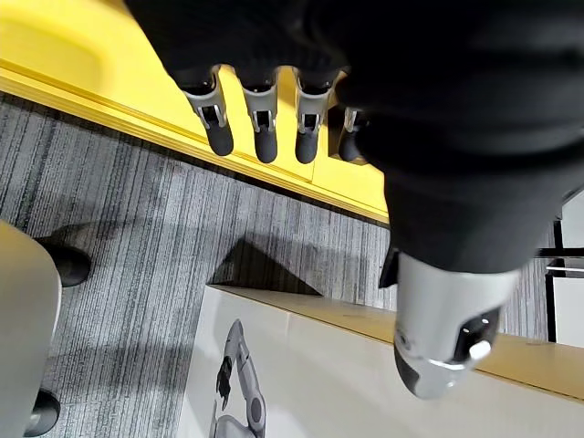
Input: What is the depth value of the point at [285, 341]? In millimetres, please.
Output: ~348 mm.
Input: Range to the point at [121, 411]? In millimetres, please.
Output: ~499 mm.
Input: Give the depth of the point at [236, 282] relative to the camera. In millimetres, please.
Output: ~651 mm.
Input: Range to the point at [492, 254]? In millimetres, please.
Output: ~73 mm.
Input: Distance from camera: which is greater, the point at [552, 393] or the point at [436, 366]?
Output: The point at [552, 393].
